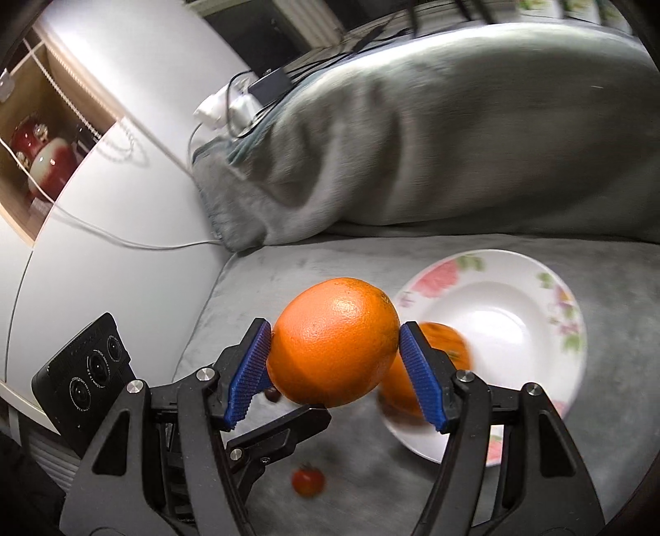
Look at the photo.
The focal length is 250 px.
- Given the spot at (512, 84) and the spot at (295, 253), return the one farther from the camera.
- the spot at (295, 253)
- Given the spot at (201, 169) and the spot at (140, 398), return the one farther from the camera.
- the spot at (201, 169)
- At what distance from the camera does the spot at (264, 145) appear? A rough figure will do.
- 10 inches
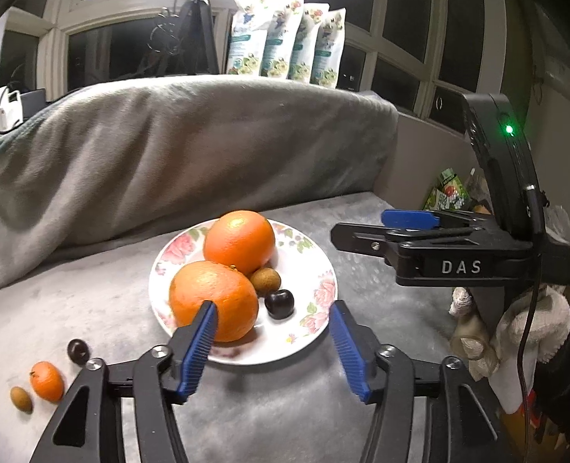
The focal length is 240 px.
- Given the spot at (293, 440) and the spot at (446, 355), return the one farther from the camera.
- the spot at (446, 355)
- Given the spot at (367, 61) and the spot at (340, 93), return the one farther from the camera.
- the spot at (367, 61)
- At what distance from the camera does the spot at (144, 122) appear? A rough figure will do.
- 8 inches
